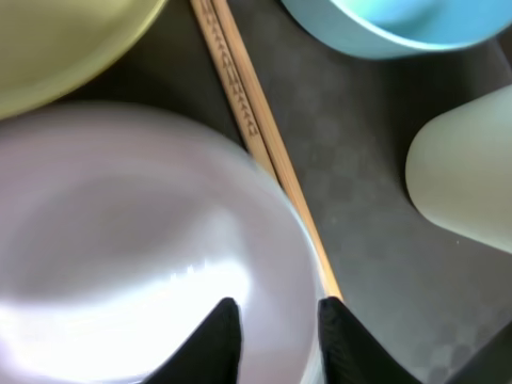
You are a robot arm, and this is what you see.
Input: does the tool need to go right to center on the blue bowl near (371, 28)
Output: Yes.
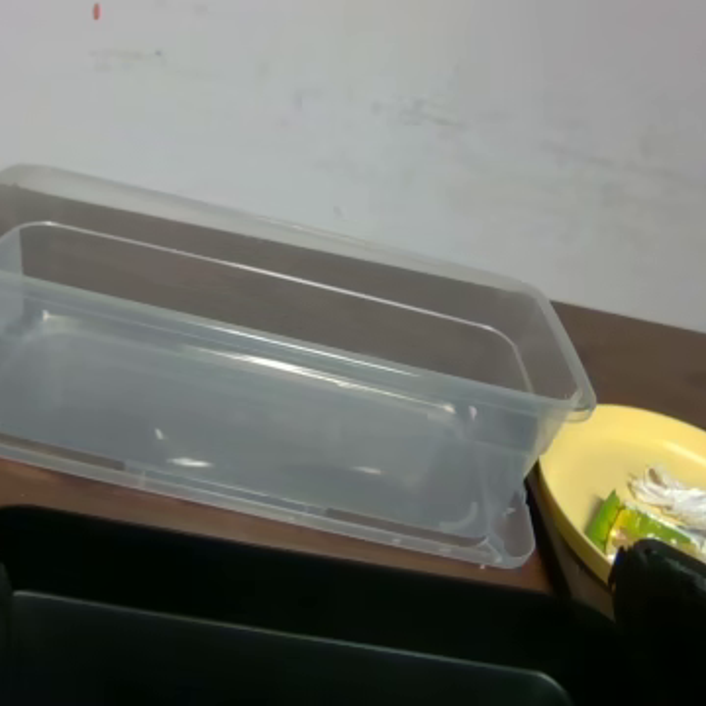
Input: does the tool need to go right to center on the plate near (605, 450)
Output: Yes.
